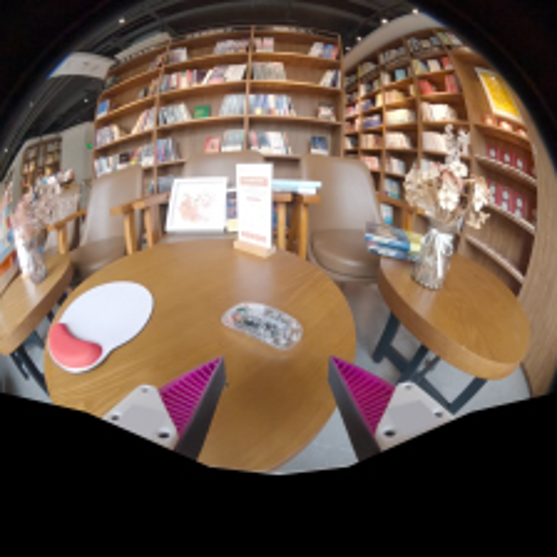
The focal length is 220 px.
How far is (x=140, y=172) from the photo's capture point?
96.5 cm

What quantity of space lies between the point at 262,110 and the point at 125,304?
1933mm

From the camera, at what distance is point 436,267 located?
395 millimetres

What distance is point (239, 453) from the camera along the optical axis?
0.151 m

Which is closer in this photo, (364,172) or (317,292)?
(317,292)

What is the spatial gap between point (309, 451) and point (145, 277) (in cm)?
70.3

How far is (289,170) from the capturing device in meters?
2.050

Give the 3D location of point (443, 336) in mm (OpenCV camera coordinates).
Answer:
(293, 105, 290)

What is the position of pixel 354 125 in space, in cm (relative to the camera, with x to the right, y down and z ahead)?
(144.0, -288.7, 319.1)

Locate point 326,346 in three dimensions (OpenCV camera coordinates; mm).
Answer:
(66, 95, 283)

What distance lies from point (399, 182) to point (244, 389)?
3.271 metres

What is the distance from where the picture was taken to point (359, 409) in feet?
0.279

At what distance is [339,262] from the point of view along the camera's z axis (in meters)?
0.779

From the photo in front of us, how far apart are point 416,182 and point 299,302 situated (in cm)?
33.0

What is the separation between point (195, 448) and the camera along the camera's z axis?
7.0cm

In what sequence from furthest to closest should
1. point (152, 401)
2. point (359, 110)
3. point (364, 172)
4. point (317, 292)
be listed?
point (359, 110), point (364, 172), point (317, 292), point (152, 401)

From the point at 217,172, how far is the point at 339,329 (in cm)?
104.7

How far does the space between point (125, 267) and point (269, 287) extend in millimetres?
378

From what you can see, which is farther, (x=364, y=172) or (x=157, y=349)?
(x=364, y=172)

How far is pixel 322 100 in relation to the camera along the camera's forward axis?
65.41 inches

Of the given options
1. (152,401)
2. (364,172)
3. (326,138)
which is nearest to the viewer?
(152,401)

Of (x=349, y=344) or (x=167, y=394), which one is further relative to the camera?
(x=349, y=344)

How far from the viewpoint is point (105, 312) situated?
29.9cm
